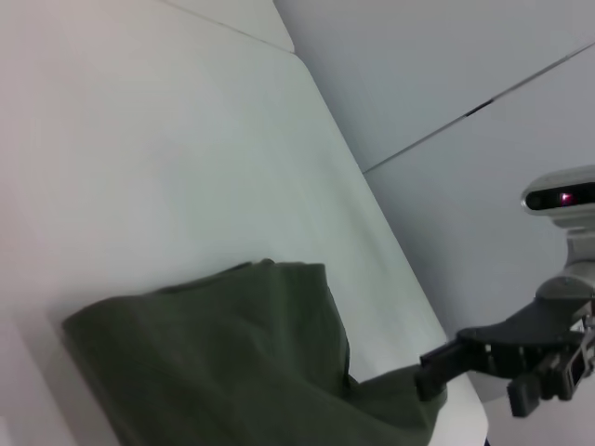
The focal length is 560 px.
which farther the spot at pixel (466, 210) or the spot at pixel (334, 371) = spot at pixel (466, 210)
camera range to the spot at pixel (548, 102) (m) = 0.72
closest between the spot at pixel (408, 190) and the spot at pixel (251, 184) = spot at pixel (251, 184)
